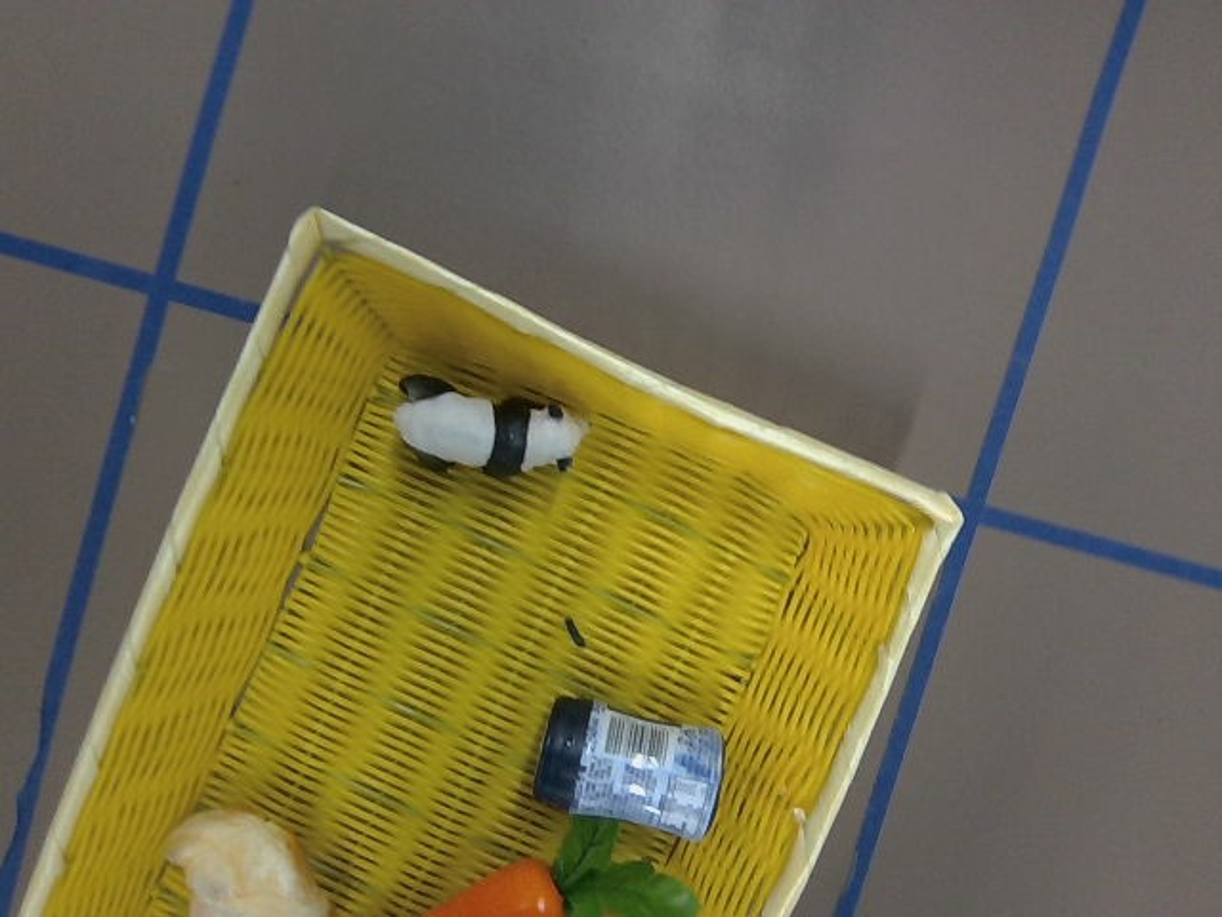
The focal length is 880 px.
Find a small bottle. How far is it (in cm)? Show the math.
Position in the image: (608, 763)
Edges: (543, 747), (718, 787)
Span in the image = sqrt((718 - 543)**2 + (787 - 747)**2) = 180 px
Real span ~ 7.7 cm
Depth = focal length * real span / span in the image = 880 * 7.7 / 180 = 37.6 cm
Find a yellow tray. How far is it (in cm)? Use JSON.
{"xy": [346, 660], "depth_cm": 41.7}
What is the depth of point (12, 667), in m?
0.42
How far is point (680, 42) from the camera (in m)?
0.42
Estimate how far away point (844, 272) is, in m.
0.42
